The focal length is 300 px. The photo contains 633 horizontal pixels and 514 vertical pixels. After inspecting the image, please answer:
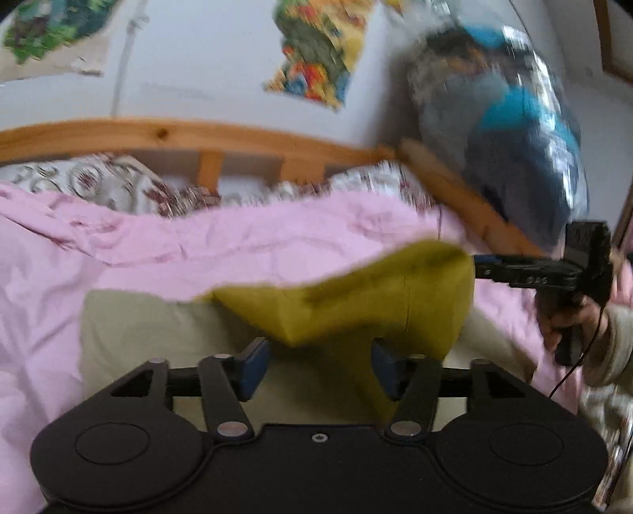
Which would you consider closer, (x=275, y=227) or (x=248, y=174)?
(x=275, y=227)

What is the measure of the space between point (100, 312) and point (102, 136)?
0.319 m

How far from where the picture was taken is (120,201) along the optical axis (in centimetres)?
35.2

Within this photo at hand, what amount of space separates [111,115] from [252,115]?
28.9cm

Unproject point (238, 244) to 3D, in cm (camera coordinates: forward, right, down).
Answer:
(41.5, -11.7, -4.3)

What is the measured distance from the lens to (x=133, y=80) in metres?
0.358

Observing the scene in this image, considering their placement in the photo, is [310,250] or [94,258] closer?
[94,258]

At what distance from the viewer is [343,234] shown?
1.689 feet

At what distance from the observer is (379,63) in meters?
0.628

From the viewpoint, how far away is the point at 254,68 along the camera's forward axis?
479mm

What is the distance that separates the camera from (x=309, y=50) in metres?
0.516

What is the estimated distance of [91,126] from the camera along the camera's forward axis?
0.316 meters

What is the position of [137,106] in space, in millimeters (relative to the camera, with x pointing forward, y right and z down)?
(391, -323, -299)

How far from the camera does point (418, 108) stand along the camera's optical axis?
0.664 meters

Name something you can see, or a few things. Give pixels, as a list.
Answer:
- beige sleeve (611,348)
- mustard-yellow cloth garment (380,301)

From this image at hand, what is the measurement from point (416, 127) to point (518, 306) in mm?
654

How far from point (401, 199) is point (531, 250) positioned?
33.1 cm

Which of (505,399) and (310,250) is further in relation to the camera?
(310,250)
